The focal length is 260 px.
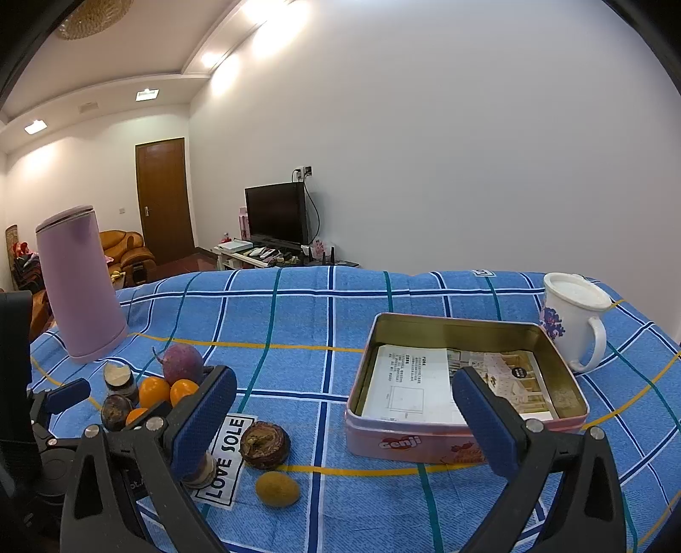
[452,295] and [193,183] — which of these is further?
[193,183]

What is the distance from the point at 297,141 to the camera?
169.6 cm

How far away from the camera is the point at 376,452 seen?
0.548 ft

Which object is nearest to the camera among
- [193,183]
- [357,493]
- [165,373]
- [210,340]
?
[357,493]

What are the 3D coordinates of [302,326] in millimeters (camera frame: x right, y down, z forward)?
(-53, 42, 330)

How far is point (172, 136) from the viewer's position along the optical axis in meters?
3.040

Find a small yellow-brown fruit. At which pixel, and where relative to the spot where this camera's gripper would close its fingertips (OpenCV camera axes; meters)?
(278, 489), offset (-0.043, 0.090, 0.000)

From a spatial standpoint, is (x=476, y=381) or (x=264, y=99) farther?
(x=264, y=99)

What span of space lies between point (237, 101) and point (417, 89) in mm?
2095

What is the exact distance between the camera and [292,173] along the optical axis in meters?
1.832

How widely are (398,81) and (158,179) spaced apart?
3.934 metres

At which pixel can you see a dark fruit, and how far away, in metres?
(265, 445), 0.164 metres

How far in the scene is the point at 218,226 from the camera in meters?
3.087

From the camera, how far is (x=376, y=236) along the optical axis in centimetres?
152.2

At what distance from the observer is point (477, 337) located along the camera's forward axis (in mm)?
272

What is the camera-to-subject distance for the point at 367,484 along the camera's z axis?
149 mm

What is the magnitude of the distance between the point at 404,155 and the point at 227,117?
233.6 centimetres

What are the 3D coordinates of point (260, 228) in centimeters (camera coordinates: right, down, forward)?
(-69.8, -54.9, 208.0)

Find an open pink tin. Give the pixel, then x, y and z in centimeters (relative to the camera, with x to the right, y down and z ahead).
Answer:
(426,445), at (5.7, 10.6, 15.3)

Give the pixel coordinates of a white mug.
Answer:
[570,315]

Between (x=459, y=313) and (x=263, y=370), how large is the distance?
0.253 meters
